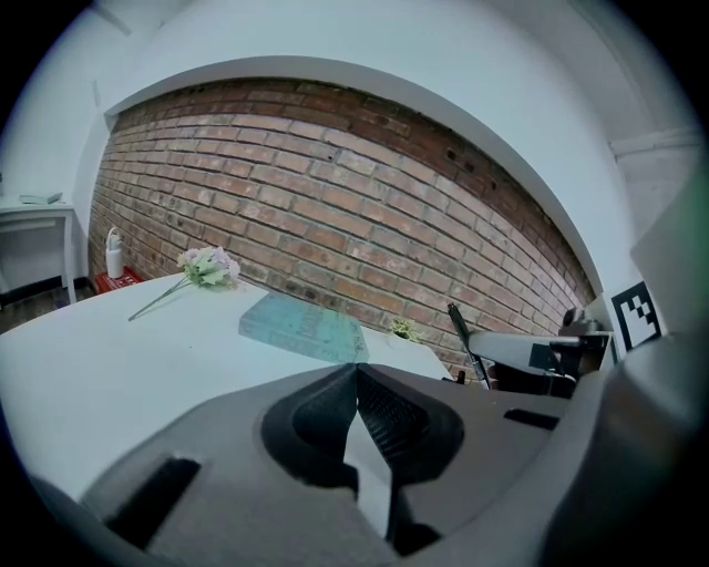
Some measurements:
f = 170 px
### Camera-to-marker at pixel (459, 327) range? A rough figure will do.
16 cm

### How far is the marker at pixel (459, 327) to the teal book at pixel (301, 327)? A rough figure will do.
28 cm

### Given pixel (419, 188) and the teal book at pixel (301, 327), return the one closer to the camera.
The teal book at pixel (301, 327)

